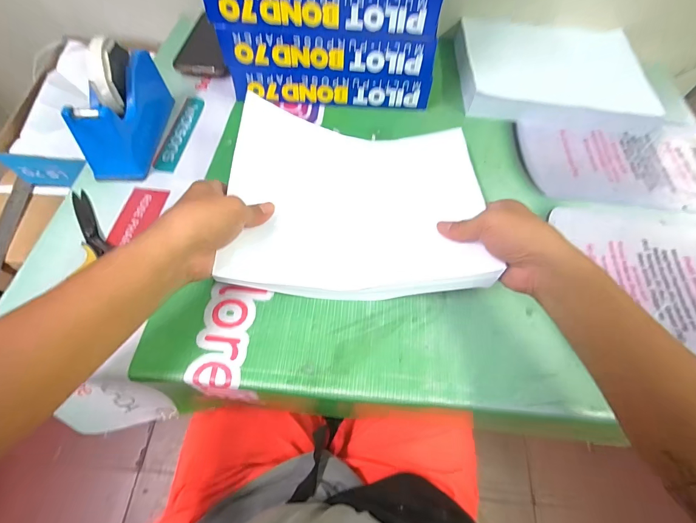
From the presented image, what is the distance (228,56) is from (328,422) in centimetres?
54.6

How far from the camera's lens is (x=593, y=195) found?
460mm

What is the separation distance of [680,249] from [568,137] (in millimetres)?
204

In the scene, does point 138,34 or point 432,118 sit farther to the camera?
point 138,34

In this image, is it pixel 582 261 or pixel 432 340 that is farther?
pixel 432 340

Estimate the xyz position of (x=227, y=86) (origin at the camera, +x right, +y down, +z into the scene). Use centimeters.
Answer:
(-17.9, -26.0, 52.0)

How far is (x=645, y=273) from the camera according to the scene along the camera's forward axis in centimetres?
40.3

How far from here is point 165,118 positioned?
0.482 metres

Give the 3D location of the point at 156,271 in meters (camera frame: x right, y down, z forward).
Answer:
(-0.146, 0.008, 0.267)

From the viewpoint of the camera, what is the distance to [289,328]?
1.126ft

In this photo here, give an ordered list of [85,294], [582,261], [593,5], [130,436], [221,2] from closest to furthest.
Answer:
[85,294]
[582,261]
[221,2]
[593,5]
[130,436]

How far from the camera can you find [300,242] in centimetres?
36.0

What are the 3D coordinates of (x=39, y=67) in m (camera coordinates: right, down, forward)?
(-0.542, -0.340, 0.615)

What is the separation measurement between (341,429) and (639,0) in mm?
864

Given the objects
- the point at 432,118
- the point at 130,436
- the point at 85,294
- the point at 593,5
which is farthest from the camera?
the point at 130,436

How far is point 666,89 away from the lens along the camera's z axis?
573 mm

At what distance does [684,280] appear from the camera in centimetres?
40.2

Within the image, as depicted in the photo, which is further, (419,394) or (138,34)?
(138,34)

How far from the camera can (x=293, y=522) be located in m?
0.308

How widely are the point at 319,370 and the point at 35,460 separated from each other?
37.95 inches

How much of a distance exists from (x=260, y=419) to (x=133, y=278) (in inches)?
11.42

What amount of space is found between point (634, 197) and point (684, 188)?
78 millimetres

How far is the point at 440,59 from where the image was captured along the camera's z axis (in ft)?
1.919
